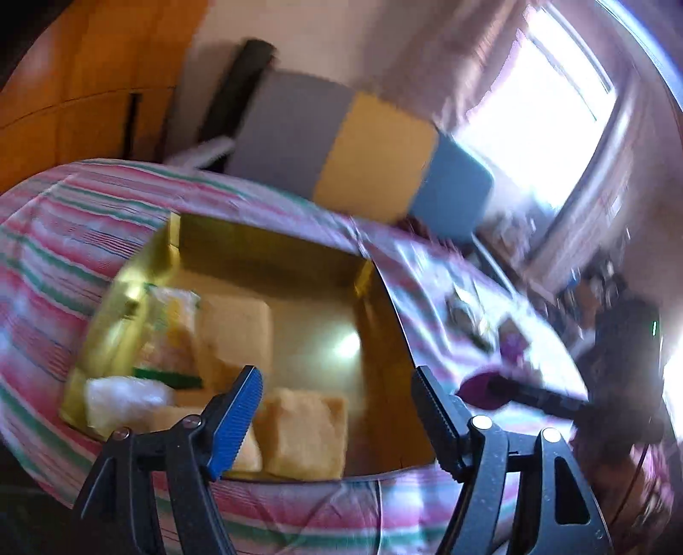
- far object point column 395, row 449 vs the gold box at column 384, row 325: gold box at column 384, row 325
